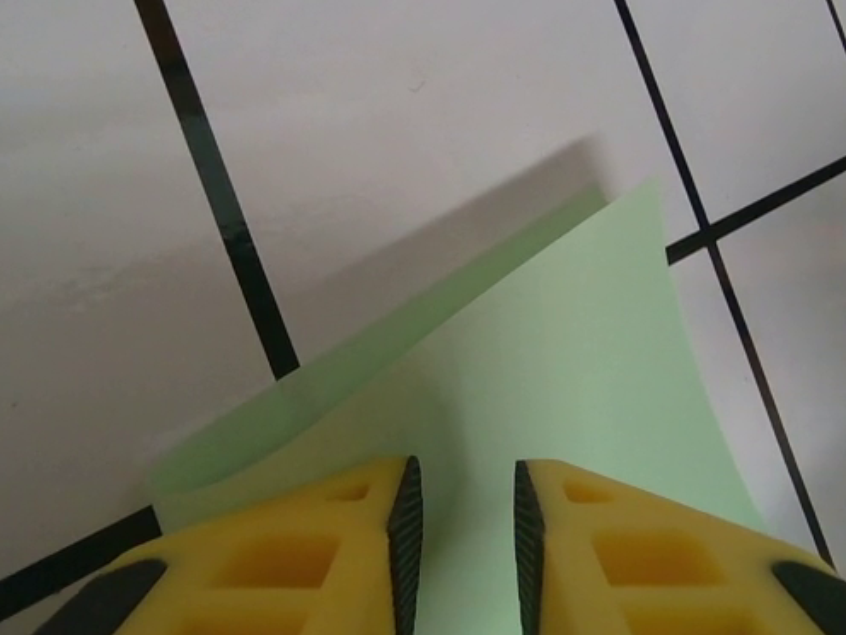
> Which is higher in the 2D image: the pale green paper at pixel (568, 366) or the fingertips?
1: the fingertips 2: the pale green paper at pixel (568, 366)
2
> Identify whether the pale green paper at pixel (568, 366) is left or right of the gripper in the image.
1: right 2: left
1
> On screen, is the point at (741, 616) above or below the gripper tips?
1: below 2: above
1
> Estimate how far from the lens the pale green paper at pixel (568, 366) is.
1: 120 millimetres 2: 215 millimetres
1
